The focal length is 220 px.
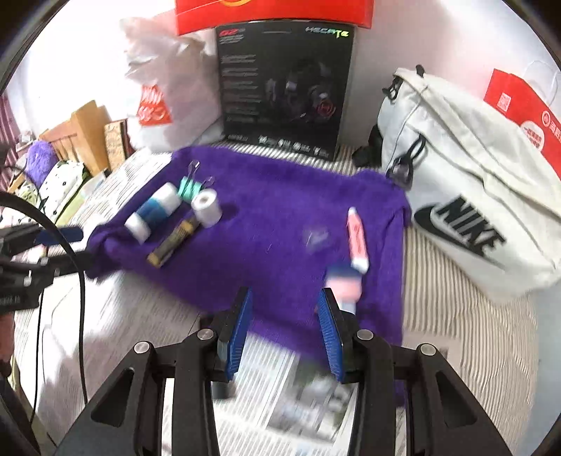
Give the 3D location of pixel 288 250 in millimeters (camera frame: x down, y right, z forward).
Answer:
(13, 4, 232)

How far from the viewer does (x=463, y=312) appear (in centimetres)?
18.6

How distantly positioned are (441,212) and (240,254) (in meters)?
0.24

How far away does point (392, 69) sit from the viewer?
0.805ft

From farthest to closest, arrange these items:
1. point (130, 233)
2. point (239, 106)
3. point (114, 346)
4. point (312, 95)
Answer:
point (239, 106) > point (312, 95) > point (130, 233) > point (114, 346)

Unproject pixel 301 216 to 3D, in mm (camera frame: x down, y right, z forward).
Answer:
(-28, 19, 261)

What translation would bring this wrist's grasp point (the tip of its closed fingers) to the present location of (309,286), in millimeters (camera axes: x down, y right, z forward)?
(10, 22, 78)

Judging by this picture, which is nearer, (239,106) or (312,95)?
(312,95)

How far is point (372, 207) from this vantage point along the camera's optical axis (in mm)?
254

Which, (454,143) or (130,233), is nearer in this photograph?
(454,143)

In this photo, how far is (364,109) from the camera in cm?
32.6

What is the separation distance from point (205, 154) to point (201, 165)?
1.8cm

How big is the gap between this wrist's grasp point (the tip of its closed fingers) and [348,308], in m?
0.07

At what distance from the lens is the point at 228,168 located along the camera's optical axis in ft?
0.99

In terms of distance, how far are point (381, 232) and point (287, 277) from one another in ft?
0.41

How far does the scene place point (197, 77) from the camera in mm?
259

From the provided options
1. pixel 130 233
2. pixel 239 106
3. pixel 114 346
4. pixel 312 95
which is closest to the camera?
pixel 114 346

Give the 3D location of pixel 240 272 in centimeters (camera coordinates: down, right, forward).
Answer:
(3.4, -4.5, 21.4)

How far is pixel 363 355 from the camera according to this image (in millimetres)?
69

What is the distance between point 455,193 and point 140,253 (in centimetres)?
36.8

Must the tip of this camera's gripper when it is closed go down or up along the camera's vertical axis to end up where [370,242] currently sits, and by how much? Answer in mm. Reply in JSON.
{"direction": "up", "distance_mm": 32}

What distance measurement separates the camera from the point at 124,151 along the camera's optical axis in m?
0.57

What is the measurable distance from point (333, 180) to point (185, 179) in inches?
7.96

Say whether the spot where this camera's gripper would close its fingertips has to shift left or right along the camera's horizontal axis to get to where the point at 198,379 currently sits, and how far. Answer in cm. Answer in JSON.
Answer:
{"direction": "left", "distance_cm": 2.8}

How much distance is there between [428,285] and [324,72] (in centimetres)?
30.8

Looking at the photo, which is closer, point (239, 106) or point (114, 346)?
point (114, 346)

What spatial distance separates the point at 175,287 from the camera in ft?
0.55
